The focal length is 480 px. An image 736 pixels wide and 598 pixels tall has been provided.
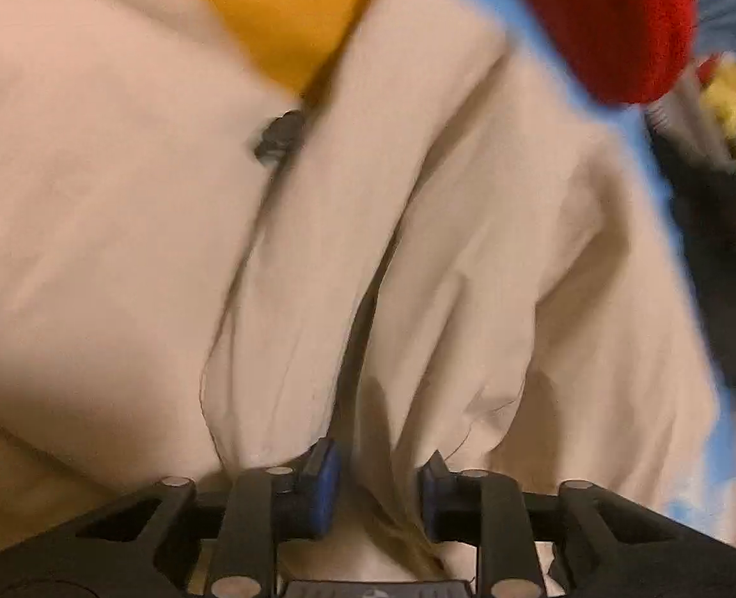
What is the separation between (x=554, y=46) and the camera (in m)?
0.47

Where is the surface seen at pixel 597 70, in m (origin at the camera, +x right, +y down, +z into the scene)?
(0.278, -0.288, 0.494)

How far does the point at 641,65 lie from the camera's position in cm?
45.6

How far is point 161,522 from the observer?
7.4 centimetres

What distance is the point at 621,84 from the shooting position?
49.5 cm

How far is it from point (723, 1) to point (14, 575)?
6.448 ft

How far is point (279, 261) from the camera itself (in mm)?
129

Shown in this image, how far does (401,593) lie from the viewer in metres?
0.06

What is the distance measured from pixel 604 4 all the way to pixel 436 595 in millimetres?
578

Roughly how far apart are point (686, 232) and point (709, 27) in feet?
3.71

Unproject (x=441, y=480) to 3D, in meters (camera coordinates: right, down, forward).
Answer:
(0.017, 0.043, 0.107)

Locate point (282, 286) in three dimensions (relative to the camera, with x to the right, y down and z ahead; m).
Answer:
(-0.023, -0.004, 0.128)

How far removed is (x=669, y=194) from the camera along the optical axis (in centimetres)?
74.0

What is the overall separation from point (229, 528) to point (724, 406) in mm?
1005

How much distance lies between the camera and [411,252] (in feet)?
0.48

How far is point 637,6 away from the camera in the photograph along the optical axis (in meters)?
0.39

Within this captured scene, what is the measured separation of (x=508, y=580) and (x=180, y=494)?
0.214 ft
